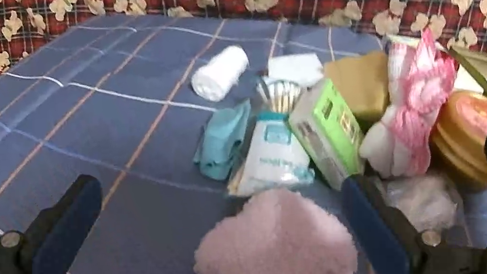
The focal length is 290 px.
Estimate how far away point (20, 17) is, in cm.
57.7
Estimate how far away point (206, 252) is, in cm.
12.7
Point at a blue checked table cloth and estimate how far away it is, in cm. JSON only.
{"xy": [104, 103], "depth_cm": 27.5}
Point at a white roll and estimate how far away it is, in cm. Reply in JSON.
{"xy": [219, 75], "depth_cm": 28.1}
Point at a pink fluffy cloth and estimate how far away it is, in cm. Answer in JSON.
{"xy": [281, 256], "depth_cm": 11.7}
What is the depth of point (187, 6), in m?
0.508
